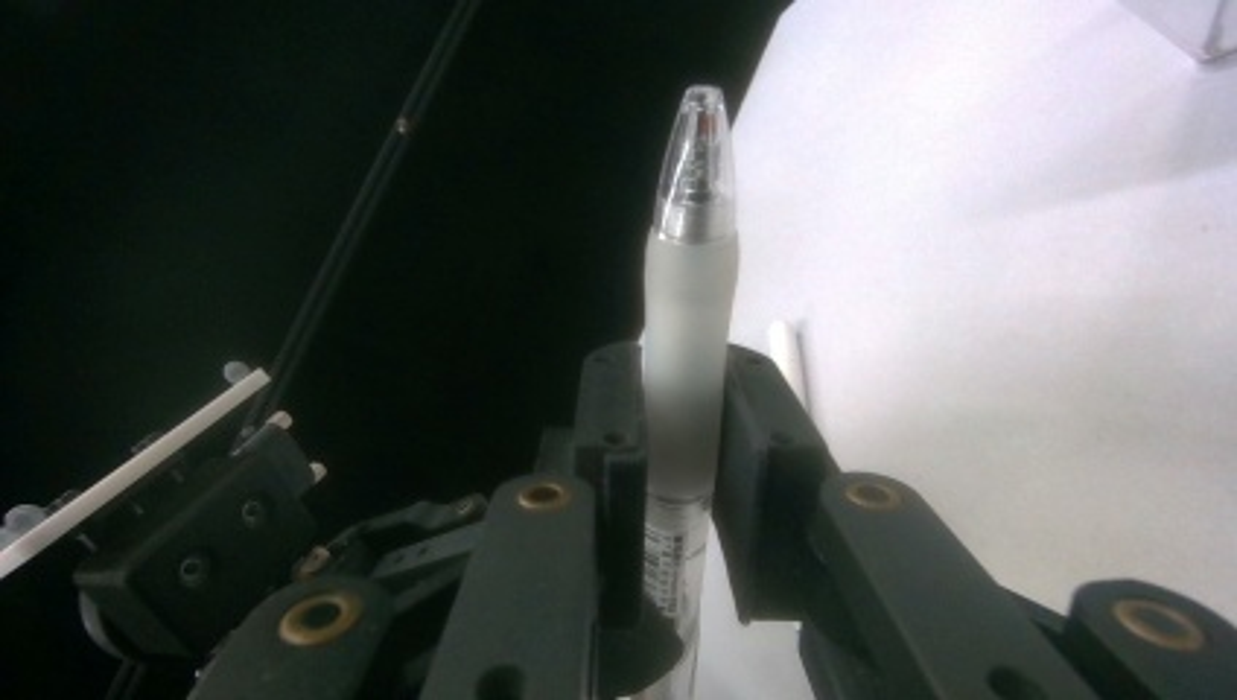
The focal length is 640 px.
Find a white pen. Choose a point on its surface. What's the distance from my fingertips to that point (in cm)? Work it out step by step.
Where the fingertips would meet: at (667, 386), depth ~ 11.2 cm
White pen: at (692, 240), depth ~ 7.8 cm
Forward = object depth - fingertip depth = 7.8 - 11.2 = -3.4 cm
Right of the fingertips ~ 0.0 cm
Down from the fingertips ~ -2.0 cm
Total distance = sqrt(forward**2 + right**2 + down**2) = sqrt((-3.4)**2 + 0.0**2 + (-2.0)**2) = 3.9 cm
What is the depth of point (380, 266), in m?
1.158
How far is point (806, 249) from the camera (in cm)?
31.7
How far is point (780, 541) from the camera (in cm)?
7.7
